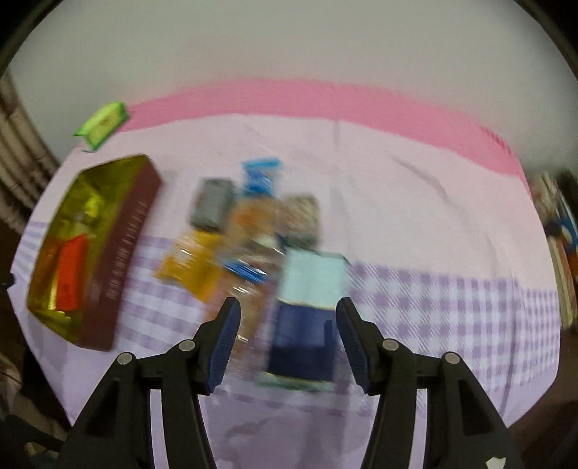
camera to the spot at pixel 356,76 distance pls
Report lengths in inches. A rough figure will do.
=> 13
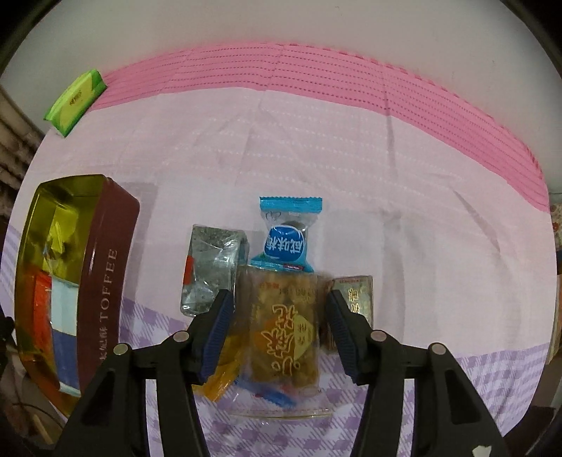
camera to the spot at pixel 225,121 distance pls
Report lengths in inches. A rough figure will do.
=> 7
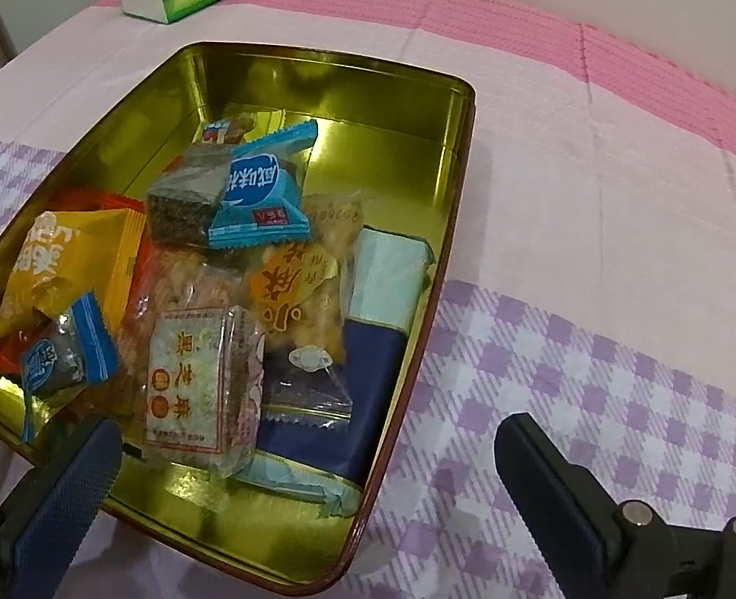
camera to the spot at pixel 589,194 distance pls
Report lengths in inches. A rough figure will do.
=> 10
